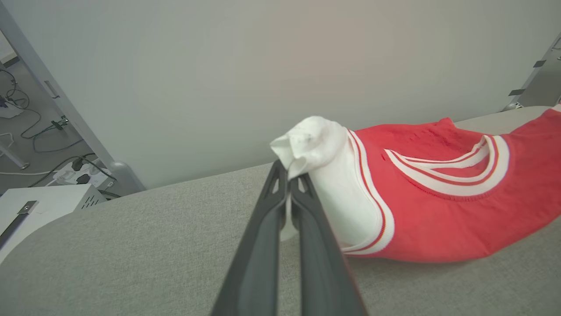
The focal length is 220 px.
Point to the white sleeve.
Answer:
(315, 144)

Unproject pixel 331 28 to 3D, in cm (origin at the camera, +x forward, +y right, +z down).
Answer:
(39.7, 9.7, -23.0)

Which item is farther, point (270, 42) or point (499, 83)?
point (499, 83)

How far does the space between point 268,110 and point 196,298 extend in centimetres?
38.0

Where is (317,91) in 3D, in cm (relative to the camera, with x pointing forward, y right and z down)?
(48.1, 8.5, -13.5)

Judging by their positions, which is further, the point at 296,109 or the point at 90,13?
the point at 296,109

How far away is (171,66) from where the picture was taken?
387mm

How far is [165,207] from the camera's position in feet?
0.904

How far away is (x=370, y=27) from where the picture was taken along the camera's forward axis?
41.0 centimetres

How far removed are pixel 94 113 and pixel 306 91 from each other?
1.442 feet

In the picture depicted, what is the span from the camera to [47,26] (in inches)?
12.15

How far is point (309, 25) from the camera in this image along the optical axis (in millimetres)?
387

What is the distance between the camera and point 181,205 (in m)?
0.275

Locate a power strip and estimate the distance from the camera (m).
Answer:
(72, 173), 0.770 m

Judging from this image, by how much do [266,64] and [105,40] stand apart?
272mm

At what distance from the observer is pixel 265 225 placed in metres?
0.069

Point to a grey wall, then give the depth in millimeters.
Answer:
(263, 66), 420 millimeters

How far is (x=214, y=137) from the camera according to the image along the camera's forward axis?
0.512m

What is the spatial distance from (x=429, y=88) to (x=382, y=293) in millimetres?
545

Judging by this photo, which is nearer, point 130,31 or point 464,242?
point 464,242
